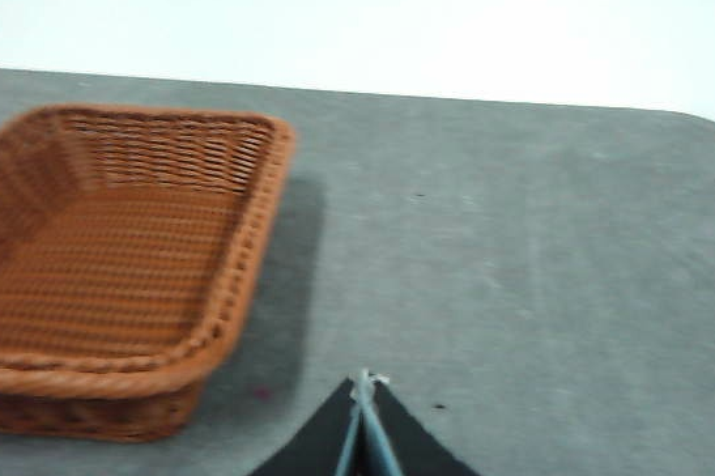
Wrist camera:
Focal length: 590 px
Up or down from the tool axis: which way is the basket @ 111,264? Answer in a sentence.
You'd move down.
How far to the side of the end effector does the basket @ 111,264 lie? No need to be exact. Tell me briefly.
Should be 6 in left.
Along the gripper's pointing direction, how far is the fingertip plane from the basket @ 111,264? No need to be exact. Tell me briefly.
Something like 9 in.
